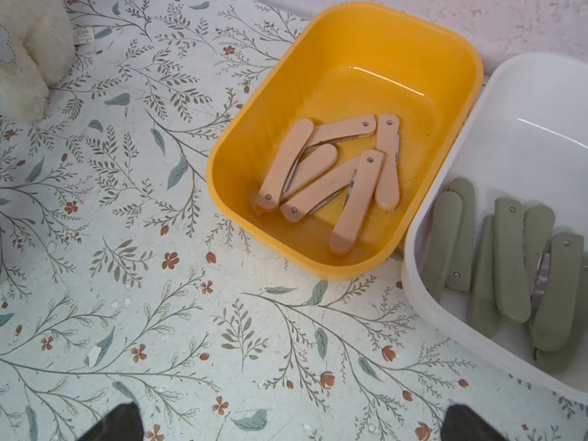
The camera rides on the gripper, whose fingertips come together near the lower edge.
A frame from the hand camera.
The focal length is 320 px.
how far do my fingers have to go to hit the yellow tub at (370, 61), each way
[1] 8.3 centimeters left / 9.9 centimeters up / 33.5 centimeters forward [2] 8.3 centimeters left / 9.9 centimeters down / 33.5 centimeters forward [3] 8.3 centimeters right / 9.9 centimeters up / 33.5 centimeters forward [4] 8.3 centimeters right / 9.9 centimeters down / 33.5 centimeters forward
3
